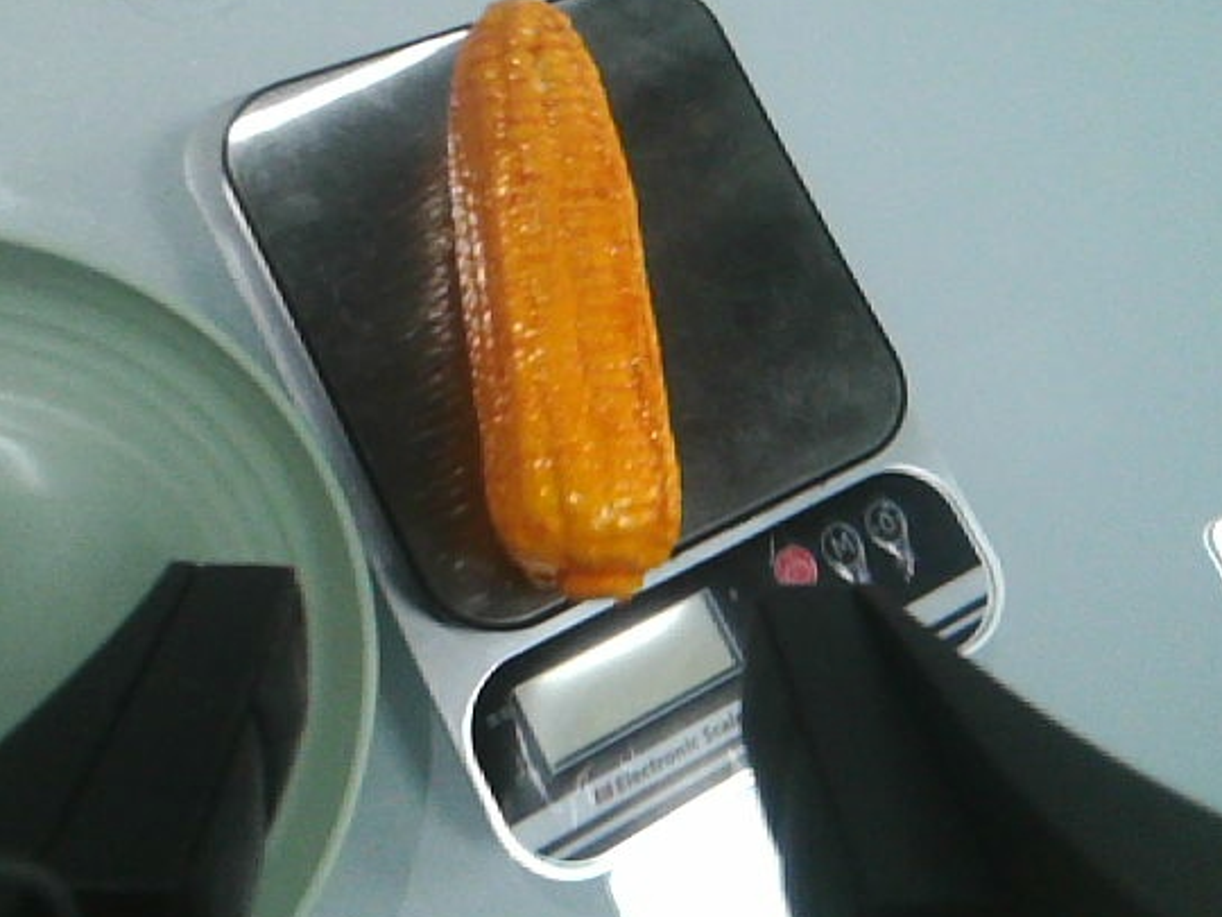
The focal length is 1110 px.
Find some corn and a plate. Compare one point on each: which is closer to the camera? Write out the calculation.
Corn: at (578, 451), depth ≈ 21.6 cm
Plate: at (39, 435), depth ≈ 25.8 cm
Comparison: 21.6 < 25.8
Closer to the camera: corn
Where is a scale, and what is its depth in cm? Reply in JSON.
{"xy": [589, 714], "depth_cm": 25.6}
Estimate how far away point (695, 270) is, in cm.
27.8
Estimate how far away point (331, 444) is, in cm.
25.1
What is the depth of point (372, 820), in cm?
26.1
